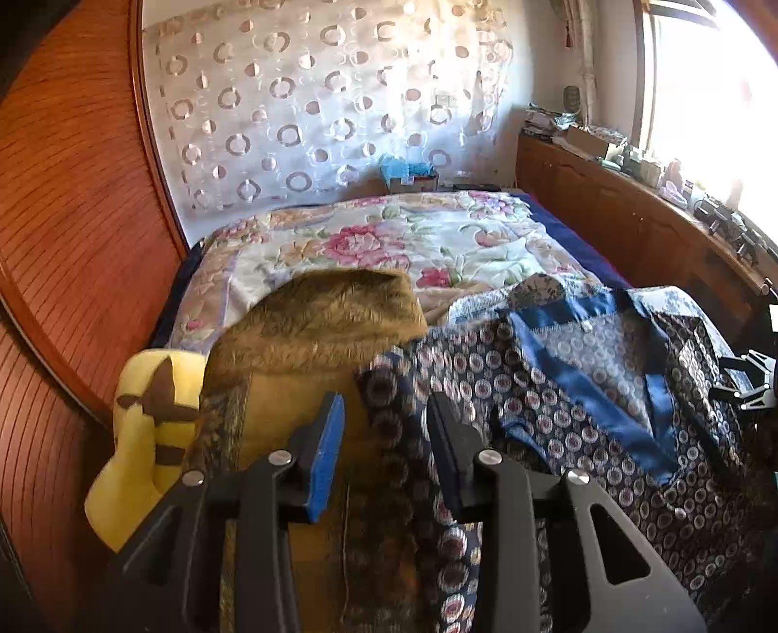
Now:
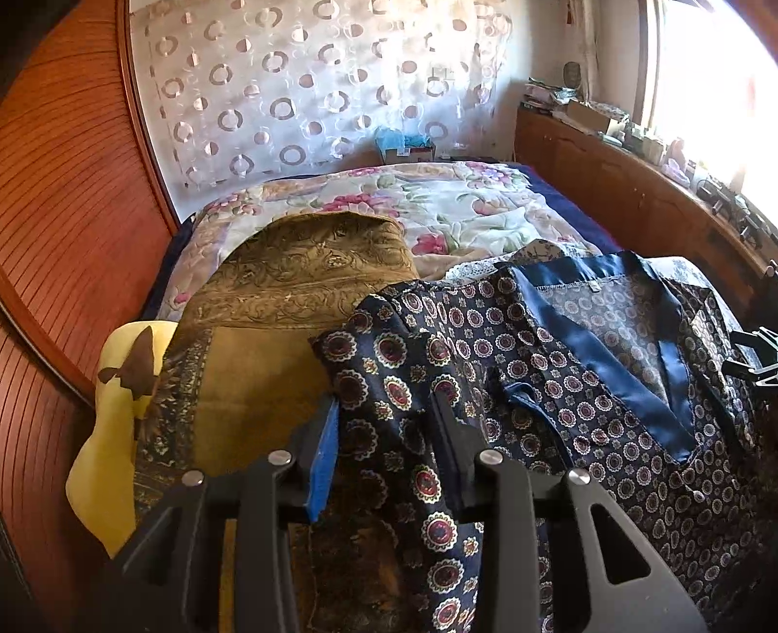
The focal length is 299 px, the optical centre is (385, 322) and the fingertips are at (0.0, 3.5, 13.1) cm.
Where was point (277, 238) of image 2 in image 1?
[300, 291]
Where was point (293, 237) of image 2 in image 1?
[314, 290]
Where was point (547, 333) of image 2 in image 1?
[540, 374]
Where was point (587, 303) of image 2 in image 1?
[578, 343]
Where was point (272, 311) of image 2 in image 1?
[302, 362]
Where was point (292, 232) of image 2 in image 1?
[313, 286]
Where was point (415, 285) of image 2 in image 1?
[426, 340]
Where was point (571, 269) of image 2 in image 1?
[565, 311]
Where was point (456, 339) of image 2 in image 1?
[460, 383]
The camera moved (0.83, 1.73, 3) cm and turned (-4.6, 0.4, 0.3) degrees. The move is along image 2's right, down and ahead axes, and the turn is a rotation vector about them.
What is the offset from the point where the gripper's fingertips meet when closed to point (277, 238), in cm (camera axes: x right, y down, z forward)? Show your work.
In image 1: (300, 291)
Lens distortion: too large to triangulate
Estimated depth: about 20.1 cm
Right of the camera: about -7.9 cm
Down from the camera: about -6.1 cm
From the fingertips = (right, down, depth) - fingertips = (-7.9, -6.1, 20.1) - (0.0, 3.5, 13.1) = (-7.9, -9.6, 7.0) cm
Between the fingers? no
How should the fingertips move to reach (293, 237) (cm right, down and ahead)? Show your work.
In image 1: (314, 290)
Lens distortion: too large to triangulate
Estimated depth: about 20.2 cm
Right of the camera: about -6.7 cm
Down from the camera: about -6.1 cm
From the fingertips = (right, down, depth) - fingertips = (-6.7, -6.1, 20.2) - (0.0, 3.5, 13.1) = (-6.7, -9.6, 7.1) cm
Between the fingers? no
